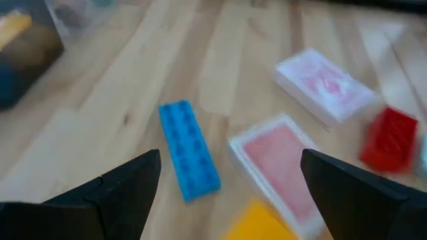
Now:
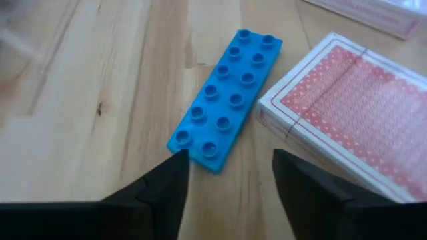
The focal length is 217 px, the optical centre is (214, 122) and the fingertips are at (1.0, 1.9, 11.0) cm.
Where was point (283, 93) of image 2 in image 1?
[244, 142]
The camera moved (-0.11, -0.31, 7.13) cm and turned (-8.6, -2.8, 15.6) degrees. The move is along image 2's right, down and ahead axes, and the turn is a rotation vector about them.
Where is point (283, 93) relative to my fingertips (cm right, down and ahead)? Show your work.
In image 1: (244, 142)
Lens distortion: small
With the camera's turn undone = (244, 142) rotated by (8.6, 2.8, -15.6) degrees = (255, 99)
Parallax in x = 255 - 283 = -28 px
Pixels from centre = 255 - 214 = 41 px
Depth = (focal length × move right - pixels from centre × move ahead) / parallax = (217 × (-0.11) - 41 × 7.13) / (-28) = (-23.87 - 292.33) / (-28) = -316.2 / (-28) = 11.3 cm
Right of the camera = (x - centre x) × depth / focal length = (283 - 214) × 11.3 / 217 = 3.6 cm
Down from the camera = (y - centre y) × depth / focal length = (93 - 122) × 11.3 / 217 = -1.5 cm
From the fingertips = (right, down, depth) - fingertips = (3.6, -1.5, 11.3) - (1.0, 1.9, 11.0) = (2.6, -3.4, 0.3) cm
Would closing now pinch that exact spot? no
